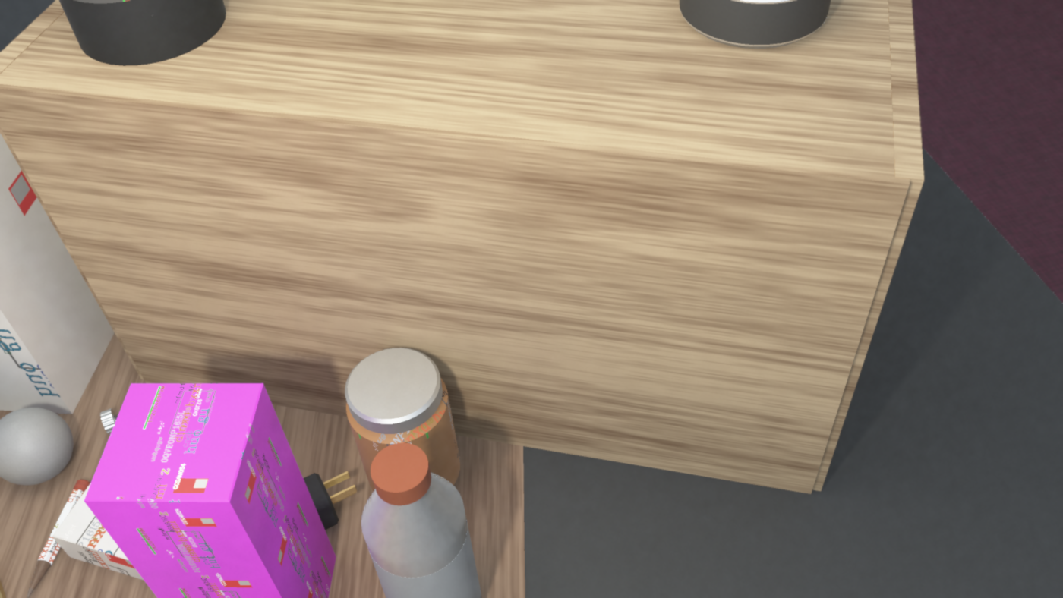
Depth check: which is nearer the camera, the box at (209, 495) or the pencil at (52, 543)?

box

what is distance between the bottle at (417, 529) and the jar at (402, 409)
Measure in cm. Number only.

10.4

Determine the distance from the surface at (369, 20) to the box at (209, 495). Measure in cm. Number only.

29.2

